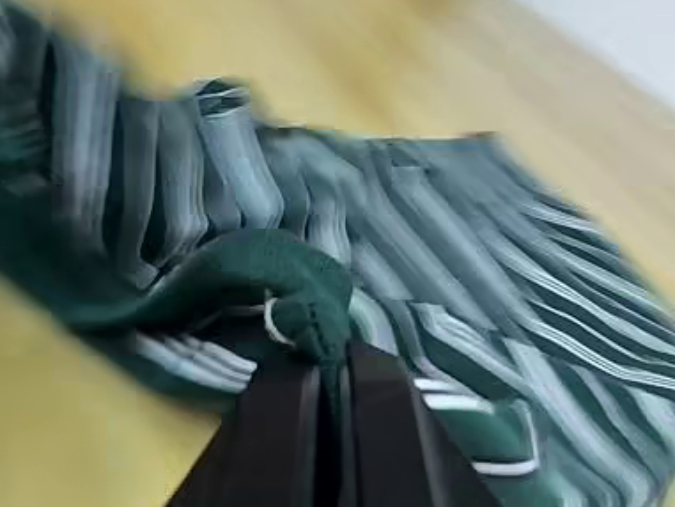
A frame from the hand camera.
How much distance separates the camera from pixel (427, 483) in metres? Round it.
Roughly 0.06 meters.
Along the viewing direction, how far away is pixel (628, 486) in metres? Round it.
Roughly 0.20 meters.
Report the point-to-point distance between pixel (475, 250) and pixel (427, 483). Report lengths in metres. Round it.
Roughly 0.23 meters.
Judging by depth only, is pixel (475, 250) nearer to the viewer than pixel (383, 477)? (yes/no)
No.
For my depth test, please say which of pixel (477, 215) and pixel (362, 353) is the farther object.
Pixel (477, 215).
